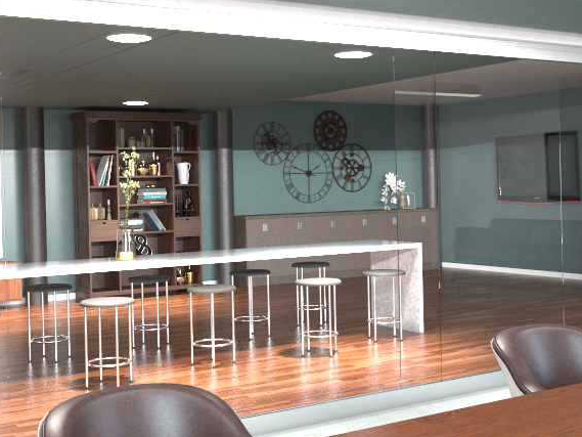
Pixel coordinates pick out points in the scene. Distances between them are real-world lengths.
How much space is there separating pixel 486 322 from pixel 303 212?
641cm

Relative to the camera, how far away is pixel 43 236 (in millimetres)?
9440

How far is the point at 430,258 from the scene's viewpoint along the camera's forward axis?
4.89 m

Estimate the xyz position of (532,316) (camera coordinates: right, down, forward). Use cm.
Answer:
(142, 57, 531)

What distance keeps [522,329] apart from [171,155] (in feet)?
25.3

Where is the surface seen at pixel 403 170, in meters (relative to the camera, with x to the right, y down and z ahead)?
(0.60, -0.26, 4.78)

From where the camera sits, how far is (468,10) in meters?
4.54

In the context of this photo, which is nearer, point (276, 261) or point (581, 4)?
point (581, 4)

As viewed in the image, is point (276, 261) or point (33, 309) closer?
point (33, 309)

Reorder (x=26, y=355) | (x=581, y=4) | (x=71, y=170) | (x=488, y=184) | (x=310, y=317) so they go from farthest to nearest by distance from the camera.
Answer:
1. (x=71, y=170)
2. (x=310, y=317)
3. (x=26, y=355)
4. (x=488, y=184)
5. (x=581, y=4)

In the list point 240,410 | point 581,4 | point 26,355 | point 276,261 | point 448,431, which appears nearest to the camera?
point 448,431

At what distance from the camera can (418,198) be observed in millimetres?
4841

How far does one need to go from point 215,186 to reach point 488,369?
5954 mm

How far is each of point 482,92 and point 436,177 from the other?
0.59 meters

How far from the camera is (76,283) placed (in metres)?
9.80

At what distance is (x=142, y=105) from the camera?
31.1ft

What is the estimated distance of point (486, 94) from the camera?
5084 millimetres

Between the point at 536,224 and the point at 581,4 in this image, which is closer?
the point at 581,4

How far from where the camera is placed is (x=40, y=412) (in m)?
4.87

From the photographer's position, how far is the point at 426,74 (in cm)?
486

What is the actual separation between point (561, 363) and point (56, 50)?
4.03 metres

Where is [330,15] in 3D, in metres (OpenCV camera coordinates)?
(0.20, -0.99, 4.39)

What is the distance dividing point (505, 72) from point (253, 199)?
613cm
